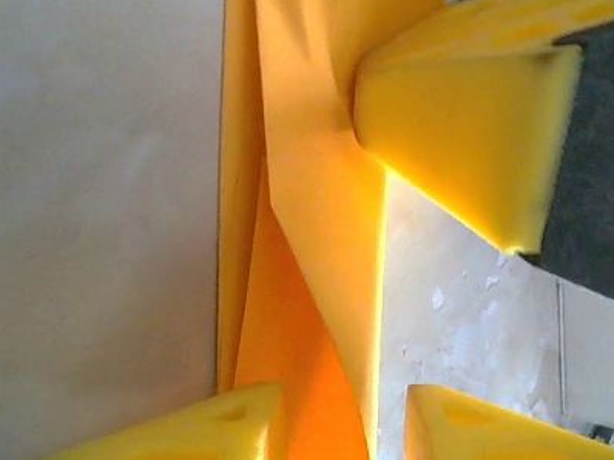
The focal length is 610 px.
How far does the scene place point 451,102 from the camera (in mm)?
95

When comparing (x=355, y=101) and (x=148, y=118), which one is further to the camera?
(x=355, y=101)

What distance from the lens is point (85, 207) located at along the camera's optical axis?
0.253ft

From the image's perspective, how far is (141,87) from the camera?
8.0cm

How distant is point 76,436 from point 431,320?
104 mm

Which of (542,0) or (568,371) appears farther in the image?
(568,371)

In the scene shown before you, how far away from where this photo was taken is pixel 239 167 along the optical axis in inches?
3.81

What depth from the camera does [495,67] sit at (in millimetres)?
88

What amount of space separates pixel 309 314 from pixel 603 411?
24.6 centimetres

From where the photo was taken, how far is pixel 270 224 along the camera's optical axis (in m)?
0.102

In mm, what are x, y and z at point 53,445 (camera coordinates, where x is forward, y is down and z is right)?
(79, 27, -32)

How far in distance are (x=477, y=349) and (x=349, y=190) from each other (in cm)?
10.7

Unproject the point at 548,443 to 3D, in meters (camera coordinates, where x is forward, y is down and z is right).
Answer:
(0.071, 0.025, 0.028)

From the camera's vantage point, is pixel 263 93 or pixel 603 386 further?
pixel 603 386

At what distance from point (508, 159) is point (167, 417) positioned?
61mm

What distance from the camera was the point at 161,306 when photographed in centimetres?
8.9

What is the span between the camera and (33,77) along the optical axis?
69 millimetres
